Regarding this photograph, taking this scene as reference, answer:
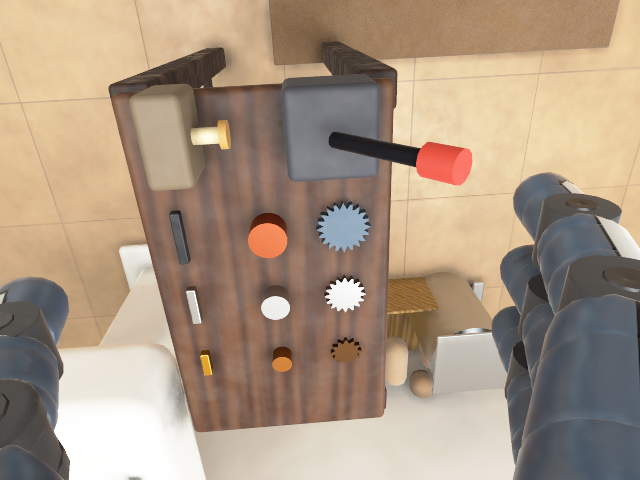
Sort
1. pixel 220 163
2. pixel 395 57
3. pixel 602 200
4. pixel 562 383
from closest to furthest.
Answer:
pixel 562 383, pixel 602 200, pixel 220 163, pixel 395 57

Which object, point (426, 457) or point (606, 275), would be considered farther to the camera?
point (426, 457)

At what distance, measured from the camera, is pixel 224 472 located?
57.09 inches

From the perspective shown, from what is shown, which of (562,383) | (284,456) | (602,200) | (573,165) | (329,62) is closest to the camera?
(562,383)

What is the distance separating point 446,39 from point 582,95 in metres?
0.53

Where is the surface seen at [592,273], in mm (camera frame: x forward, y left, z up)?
(74, -46, -6)

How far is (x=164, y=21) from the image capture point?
1.31 m

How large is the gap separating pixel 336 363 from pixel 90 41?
1206 mm

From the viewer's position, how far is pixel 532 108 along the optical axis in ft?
4.91

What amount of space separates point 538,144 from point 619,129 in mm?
289

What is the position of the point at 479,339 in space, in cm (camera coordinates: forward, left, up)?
(144.8, -52.8, -33.0)

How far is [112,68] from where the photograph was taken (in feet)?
4.45

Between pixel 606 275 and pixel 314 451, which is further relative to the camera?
pixel 314 451

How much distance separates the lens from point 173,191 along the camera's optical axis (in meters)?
0.67

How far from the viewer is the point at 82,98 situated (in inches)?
54.76

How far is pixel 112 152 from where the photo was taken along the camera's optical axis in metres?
1.47

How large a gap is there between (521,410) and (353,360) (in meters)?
0.74

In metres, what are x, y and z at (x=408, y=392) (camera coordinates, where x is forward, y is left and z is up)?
(1.719, -0.348, -0.600)

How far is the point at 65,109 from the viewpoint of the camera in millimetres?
1403

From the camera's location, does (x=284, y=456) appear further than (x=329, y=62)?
Yes

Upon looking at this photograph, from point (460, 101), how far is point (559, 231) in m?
1.51

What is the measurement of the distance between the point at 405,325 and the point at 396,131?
0.83 meters

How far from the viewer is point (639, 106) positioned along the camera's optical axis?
1.52m
